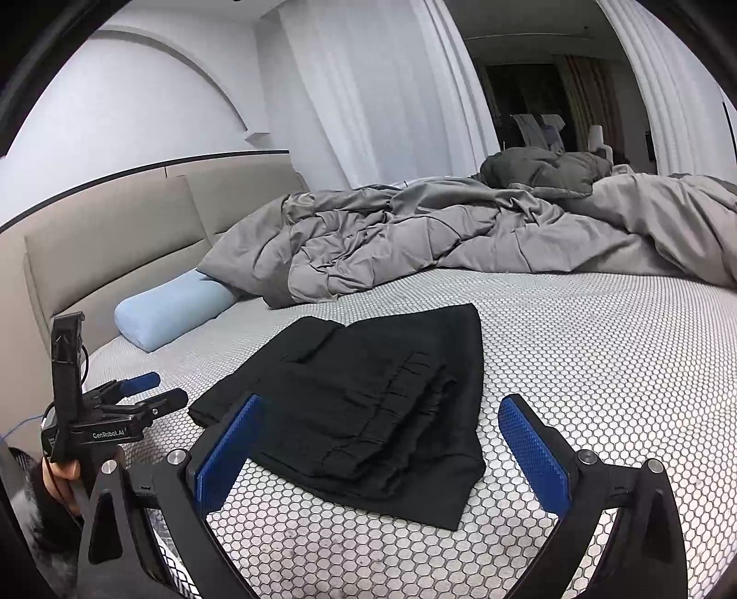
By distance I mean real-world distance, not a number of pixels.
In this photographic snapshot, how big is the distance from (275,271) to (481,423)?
77.0 centimetres

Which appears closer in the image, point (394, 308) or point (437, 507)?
point (437, 507)

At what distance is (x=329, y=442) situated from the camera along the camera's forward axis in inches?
8.60

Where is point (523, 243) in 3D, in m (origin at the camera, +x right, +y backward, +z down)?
(0.321, -0.539, -0.159)

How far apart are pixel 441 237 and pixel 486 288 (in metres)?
0.210

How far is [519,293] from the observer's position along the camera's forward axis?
0.461 metres

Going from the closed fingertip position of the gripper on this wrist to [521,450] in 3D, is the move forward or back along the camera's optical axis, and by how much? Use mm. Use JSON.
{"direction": "back", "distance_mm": 43}

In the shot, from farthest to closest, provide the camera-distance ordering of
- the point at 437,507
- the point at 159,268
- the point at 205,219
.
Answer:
the point at 205,219 → the point at 159,268 → the point at 437,507

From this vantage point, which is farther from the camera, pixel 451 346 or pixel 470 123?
pixel 470 123

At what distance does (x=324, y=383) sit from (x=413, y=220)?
0.563m

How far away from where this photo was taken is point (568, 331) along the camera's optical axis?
31.4cm

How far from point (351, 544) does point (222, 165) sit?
1832 mm

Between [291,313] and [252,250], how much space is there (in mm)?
372

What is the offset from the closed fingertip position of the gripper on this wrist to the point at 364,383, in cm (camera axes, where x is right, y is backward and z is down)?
(-1.4, -15.4, 3.3)

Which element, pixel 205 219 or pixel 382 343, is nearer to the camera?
pixel 382 343

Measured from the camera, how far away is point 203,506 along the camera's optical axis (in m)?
0.052

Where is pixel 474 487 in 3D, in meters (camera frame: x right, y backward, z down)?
(0.075, -0.177, 0.132)

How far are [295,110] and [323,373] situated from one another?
2.230 metres

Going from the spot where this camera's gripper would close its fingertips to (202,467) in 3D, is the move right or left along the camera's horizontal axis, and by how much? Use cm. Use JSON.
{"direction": "left", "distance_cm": 5.2}

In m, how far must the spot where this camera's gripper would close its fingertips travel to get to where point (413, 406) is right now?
0.116

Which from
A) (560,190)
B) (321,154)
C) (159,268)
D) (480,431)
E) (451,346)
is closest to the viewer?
(480,431)

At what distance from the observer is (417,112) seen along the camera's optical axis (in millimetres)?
1479

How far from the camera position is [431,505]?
164mm

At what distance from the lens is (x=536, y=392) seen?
24.5 centimetres

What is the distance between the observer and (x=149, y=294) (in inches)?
28.76

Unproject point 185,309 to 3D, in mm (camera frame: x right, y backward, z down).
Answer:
(-596, -720, -19)

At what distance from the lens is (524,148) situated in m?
0.655
